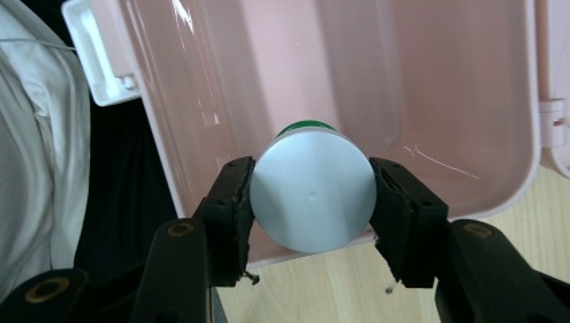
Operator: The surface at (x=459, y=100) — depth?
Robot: 171mm
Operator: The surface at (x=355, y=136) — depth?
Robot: 250mm
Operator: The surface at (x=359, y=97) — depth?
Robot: 243mm
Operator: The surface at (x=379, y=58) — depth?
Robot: 237mm
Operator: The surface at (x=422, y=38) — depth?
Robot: 200mm
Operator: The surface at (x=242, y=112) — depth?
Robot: 243mm
